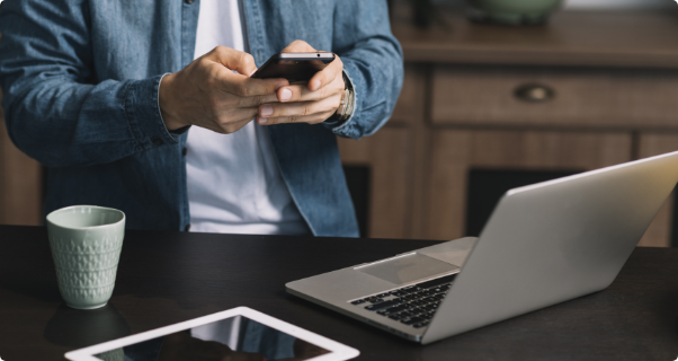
the smartphone seen at (294, 65) to the wristwatch seen at (345, 103) straight line (feet): 0.9
width of the ceramic mug seen at (86, 253) (feet): 0.2
approx. length of the ceramic mug seen at (86, 253) (feet): 0.3
